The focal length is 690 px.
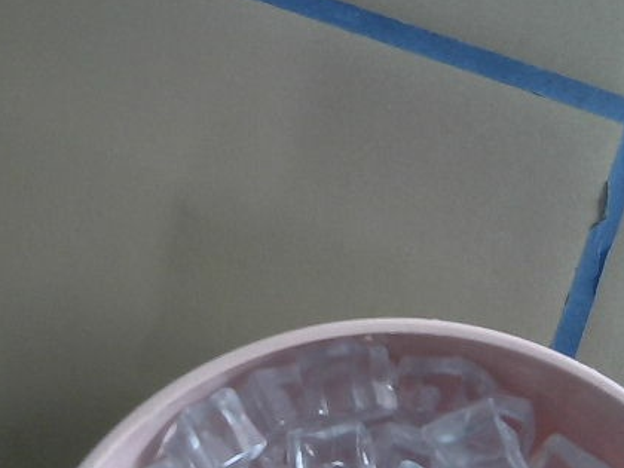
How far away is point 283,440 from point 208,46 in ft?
0.504

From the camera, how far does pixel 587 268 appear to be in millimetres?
269

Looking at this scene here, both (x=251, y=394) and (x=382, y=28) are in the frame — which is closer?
(x=251, y=394)

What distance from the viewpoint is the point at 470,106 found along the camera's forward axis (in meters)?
0.271

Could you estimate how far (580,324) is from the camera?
26.8 centimetres

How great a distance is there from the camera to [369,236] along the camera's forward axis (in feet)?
0.880

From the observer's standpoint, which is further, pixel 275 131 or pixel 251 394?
pixel 275 131

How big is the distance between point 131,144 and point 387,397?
14.1 cm

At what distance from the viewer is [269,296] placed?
267mm

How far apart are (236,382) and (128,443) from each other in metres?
0.040

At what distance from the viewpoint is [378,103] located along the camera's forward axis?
0.887 ft

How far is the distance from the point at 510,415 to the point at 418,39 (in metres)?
0.147

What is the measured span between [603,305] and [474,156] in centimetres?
7.6

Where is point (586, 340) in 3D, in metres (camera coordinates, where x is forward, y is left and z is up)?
(0.268, -0.106, -0.042)

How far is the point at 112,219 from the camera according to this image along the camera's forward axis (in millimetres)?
268

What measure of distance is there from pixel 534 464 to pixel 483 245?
3.42 inches

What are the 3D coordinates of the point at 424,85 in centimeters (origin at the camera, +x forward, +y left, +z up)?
(27.1, -4.4, 5.8)

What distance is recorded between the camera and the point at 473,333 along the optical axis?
0.168 meters

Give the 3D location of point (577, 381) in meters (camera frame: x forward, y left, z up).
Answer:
(0.172, -0.066, -0.037)

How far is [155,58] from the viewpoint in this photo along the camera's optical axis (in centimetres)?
27.0
